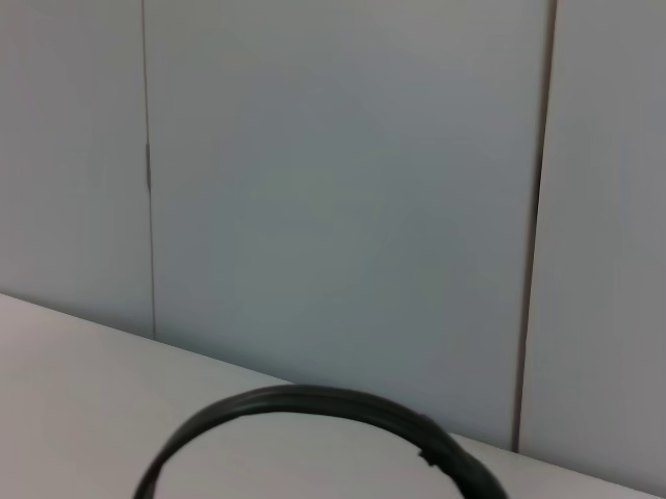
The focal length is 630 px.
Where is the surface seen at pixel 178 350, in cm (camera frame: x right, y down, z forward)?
(-16.2, 10.1, 63.5)

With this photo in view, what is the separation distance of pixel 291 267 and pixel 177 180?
0.156 metres

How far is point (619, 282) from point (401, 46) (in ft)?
0.744

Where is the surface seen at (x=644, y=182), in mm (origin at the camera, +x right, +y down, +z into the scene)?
(188, -42, 392)

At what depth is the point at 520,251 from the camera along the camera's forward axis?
44.5 cm

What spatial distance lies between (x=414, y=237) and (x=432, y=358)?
9.8 centimetres

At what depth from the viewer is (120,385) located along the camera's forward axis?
55.0 centimetres

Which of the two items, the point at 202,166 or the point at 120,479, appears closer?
the point at 120,479

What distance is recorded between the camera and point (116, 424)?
0.480m

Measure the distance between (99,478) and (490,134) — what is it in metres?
0.347

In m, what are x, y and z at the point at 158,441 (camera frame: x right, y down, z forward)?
(-0.131, 0.138, 0.458)

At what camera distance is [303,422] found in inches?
19.44

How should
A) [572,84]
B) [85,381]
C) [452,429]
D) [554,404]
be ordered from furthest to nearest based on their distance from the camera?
[85,381]
[452,429]
[554,404]
[572,84]

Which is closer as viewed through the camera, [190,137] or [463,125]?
[463,125]

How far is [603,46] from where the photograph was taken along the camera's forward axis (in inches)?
15.44

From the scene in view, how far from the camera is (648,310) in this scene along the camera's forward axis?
1.326ft

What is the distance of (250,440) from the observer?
18.25 inches

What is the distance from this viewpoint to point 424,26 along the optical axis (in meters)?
0.457

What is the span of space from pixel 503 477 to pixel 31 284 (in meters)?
0.609

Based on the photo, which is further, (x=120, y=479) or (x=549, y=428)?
(x=549, y=428)

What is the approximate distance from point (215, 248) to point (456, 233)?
0.251 m

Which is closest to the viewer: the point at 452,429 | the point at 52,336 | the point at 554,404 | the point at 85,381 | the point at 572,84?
the point at 572,84

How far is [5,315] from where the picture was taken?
0.730 m
